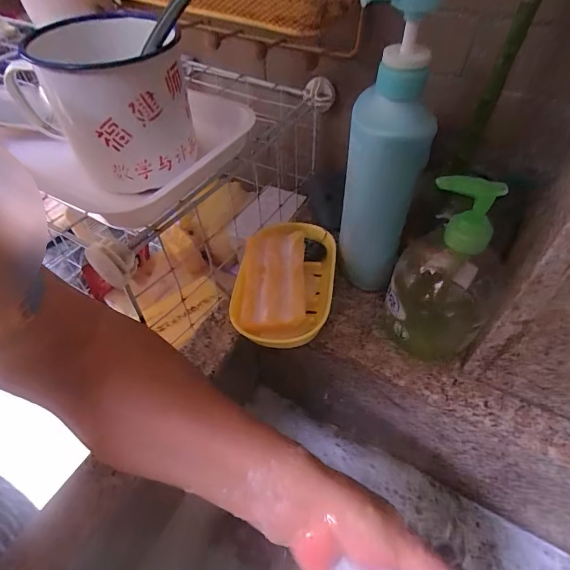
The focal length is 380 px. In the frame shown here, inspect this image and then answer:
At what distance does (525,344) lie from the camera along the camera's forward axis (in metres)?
0.289

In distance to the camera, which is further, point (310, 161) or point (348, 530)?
point (310, 161)

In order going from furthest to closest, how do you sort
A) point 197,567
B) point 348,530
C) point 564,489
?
point 197,567, point 564,489, point 348,530

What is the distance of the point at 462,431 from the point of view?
37.5 cm

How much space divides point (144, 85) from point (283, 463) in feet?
0.898

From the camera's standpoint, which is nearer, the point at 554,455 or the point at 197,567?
the point at 554,455

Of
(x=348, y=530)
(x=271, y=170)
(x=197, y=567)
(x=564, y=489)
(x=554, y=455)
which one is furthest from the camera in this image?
(x=271, y=170)

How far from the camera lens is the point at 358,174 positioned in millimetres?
333

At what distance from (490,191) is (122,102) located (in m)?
0.253

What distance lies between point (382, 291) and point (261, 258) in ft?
0.429

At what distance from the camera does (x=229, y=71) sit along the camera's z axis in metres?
0.481

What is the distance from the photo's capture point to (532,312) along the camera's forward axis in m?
0.265

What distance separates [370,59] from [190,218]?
0.980 ft

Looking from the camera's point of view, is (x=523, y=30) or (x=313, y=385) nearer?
(x=523, y=30)

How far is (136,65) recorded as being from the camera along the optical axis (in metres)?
0.240

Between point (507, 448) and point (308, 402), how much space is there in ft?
0.780

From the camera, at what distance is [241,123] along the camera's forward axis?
34.9cm

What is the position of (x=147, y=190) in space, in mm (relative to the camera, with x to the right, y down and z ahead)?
(-111, -76, 309)

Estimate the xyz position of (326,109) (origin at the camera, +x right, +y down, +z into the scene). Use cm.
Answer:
(4.8, -20.5, 45.0)

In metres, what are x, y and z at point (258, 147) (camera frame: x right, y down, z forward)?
(-0.035, -0.184, 0.513)

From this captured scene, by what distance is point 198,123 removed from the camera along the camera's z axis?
0.369 m

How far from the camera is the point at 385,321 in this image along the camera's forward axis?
378 millimetres

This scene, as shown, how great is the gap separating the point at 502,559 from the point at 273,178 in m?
0.545
